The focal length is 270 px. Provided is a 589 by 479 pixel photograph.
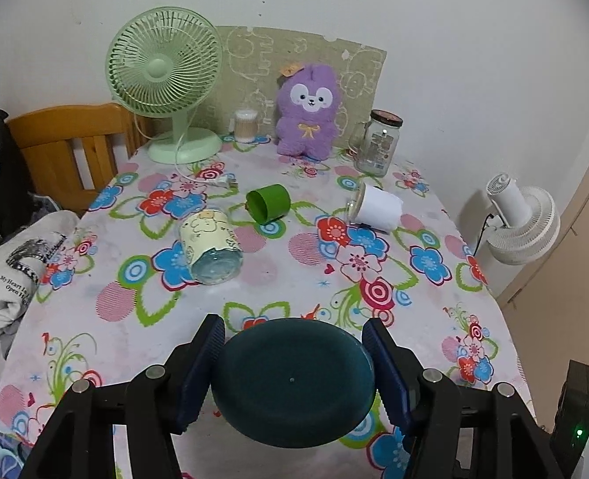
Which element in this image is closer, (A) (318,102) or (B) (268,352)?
(B) (268,352)

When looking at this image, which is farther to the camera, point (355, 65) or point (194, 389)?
point (355, 65)

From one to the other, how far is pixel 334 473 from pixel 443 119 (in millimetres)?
800

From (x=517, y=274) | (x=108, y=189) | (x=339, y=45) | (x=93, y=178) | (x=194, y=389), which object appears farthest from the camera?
(x=517, y=274)

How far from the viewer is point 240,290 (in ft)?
1.031

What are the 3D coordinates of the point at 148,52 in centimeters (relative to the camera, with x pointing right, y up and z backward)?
(-23.6, 31.0, -31.6)

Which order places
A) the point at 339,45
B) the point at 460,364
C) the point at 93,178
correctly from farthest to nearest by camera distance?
the point at 93,178 > the point at 339,45 > the point at 460,364

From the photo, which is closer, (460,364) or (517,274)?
(460,364)

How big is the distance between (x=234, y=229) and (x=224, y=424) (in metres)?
0.265

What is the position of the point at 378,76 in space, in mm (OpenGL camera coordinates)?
(205, 400, -554)

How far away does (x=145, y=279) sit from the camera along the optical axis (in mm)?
301

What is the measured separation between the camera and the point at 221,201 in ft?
1.423

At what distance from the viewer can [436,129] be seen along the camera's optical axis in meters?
0.641

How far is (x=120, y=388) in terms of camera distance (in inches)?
2.59

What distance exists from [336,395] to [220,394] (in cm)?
4.0

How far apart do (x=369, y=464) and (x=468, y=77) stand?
2.761ft

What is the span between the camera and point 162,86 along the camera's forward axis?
1.201 ft

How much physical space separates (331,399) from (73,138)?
90.0cm

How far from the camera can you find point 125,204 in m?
0.399

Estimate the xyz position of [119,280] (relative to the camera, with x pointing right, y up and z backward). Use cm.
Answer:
(-22.5, -5.0, -29.2)

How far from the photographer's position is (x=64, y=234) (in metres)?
0.480

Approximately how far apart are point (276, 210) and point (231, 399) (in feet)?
1.076

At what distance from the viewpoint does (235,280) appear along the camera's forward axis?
12.75 inches
